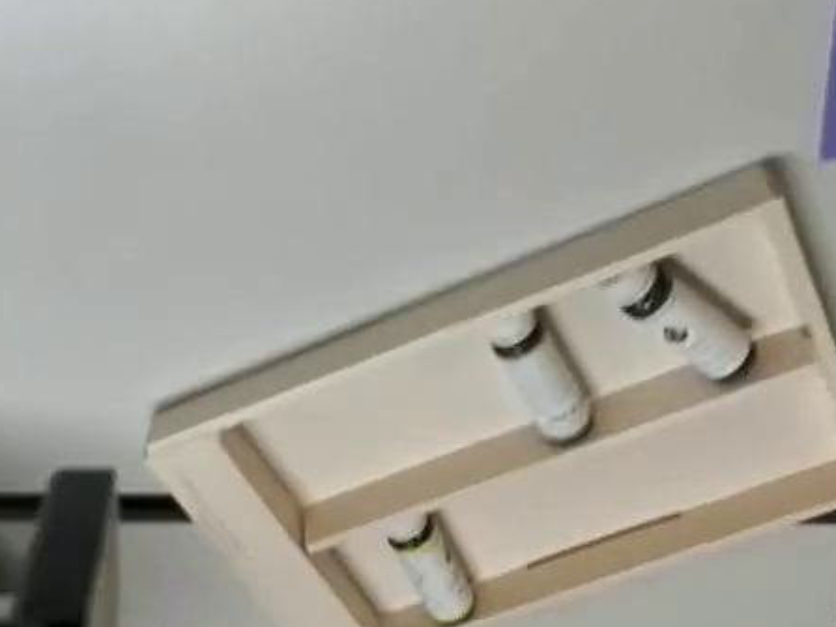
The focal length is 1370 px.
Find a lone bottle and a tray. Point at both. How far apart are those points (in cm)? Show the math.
Lone bottle: at (432, 568), depth ≈ 66.2 cm
Tray: at (369, 429), depth ≈ 63.3 cm
Difference across the image ≈ 7.6 cm
Depth difference = 66.2 - 63.3 = 2.9 cm
Straight-line distance = sqrt(difference across the image^2 + depth difference^2) = sqrt(7.6^2 + 2.9^2) = 8.1 cm
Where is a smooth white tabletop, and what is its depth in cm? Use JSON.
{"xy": [154, 68], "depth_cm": 51.9}
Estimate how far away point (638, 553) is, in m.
0.664
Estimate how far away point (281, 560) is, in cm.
65.6
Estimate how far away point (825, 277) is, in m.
0.581
